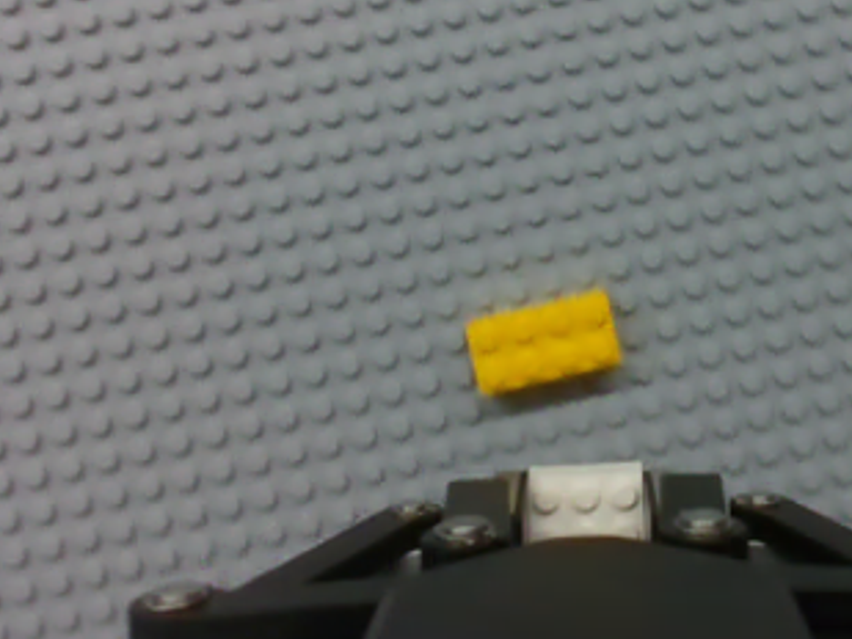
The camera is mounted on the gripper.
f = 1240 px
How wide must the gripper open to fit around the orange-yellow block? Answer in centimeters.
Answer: 1.8
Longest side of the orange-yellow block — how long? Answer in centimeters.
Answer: 3.3
